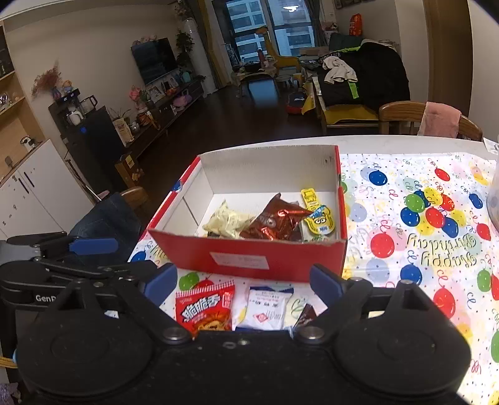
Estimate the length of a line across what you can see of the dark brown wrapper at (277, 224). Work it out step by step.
True span ≈ 5.6 cm
Opposite edges: (263, 211), (289, 236)
Span in pixels = √((289 - 263)² + (236 - 211)²) = 36 px
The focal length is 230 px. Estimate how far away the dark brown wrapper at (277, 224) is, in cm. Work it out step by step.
Distance = focal length · true span / span in pixels = 230 · 5.6 / 36 = 35.8 cm
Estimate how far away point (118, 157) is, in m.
2.14
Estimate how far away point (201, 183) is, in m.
0.48
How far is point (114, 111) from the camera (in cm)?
243.6
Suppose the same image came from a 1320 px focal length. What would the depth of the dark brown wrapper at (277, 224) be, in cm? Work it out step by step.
Distance = focal length · true span / span in pixels = 1320 · 5.6 / 36 = 205.3 cm
